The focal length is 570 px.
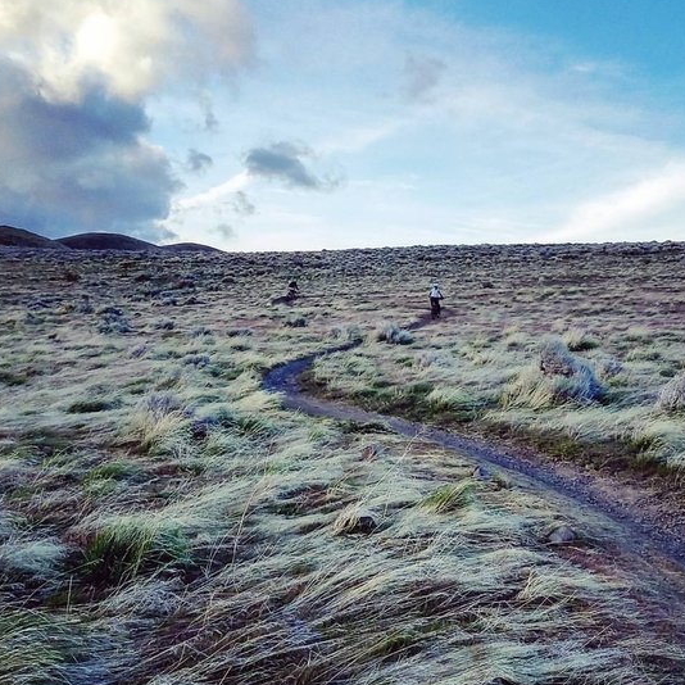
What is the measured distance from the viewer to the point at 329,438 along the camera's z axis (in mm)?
8030

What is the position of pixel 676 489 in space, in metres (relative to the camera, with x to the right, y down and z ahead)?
(3.67, 1.61, 6.13)

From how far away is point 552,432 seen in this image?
8.43 metres

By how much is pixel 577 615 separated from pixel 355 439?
4.81m

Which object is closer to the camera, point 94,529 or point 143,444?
point 94,529

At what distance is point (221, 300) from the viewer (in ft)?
137

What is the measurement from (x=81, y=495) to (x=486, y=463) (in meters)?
4.75

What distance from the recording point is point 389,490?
5.49m

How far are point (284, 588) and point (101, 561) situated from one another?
1.40 meters

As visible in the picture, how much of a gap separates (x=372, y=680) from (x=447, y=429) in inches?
268

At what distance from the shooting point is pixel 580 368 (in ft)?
35.8

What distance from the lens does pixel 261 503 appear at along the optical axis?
5.35 meters

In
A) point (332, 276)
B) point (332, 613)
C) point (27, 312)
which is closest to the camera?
point (332, 613)

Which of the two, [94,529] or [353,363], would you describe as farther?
[353,363]

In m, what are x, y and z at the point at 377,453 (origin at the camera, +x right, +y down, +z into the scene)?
(0.44, 1.39, 7.09)

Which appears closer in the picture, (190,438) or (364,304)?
(190,438)

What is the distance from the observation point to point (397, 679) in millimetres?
2851

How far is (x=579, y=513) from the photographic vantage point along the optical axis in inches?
214

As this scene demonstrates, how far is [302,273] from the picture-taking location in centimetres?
5843

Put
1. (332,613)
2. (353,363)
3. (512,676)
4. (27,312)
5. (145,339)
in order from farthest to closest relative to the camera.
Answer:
1. (27,312)
2. (145,339)
3. (353,363)
4. (332,613)
5. (512,676)

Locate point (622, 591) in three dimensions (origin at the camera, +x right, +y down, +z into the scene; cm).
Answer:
(193, 172, 386)

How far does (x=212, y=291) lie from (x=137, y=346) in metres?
28.2

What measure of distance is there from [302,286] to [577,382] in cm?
4016
